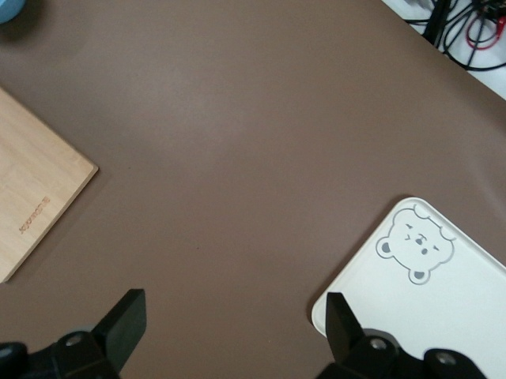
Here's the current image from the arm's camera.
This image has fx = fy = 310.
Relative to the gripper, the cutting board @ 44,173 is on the left.
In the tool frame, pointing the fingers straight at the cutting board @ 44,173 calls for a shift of 12.4 inches left and 2.6 inches up.
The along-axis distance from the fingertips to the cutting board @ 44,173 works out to 12.3 inches.
